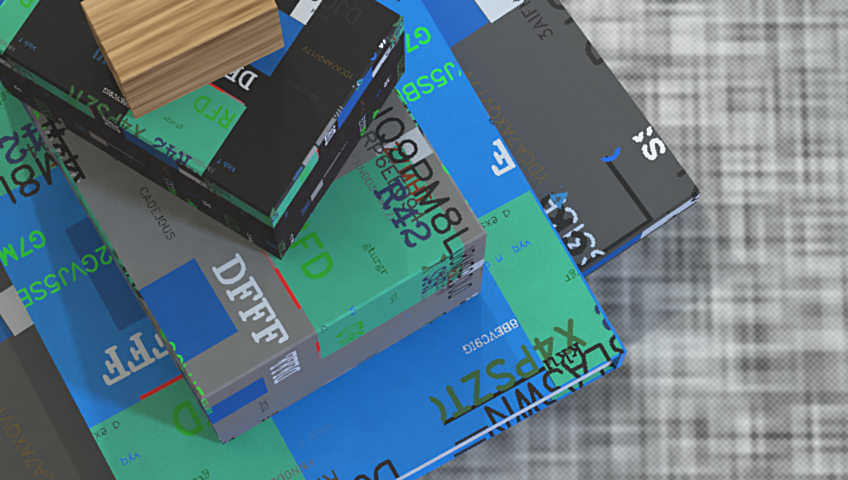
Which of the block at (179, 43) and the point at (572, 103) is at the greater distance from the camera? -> point at (572, 103)
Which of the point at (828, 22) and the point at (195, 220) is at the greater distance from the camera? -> point at (828, 22)
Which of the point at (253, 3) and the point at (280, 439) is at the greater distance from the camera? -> point at (280, 439)
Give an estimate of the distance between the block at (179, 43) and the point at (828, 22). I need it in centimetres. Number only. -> 29.1
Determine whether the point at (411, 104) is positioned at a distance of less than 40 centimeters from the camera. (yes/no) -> no
